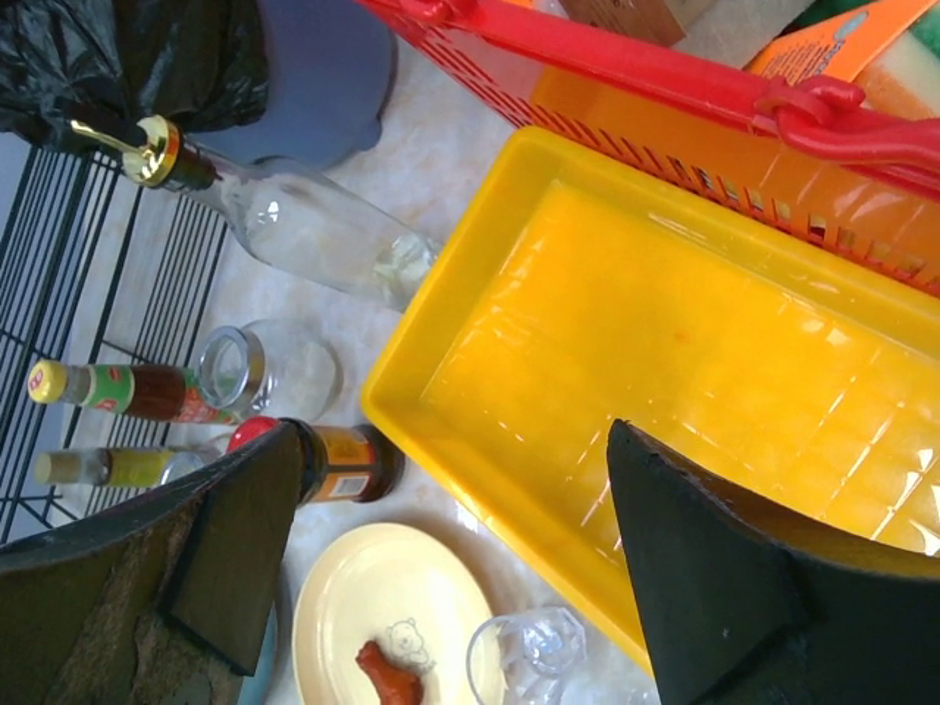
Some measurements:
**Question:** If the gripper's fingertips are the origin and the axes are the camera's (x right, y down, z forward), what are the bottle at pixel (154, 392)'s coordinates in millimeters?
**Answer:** (-273, 11, 353)

